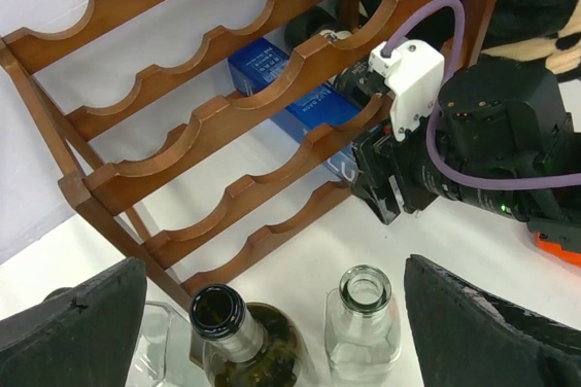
Query: In the photo, is the wine bottle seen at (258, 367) right or left of the wine rack seen at (103, 192)?
Result: right
Query: Which direction on screen, down or up, brings the wine rack seen at (103, 192) to the wine bottle?
Result: down
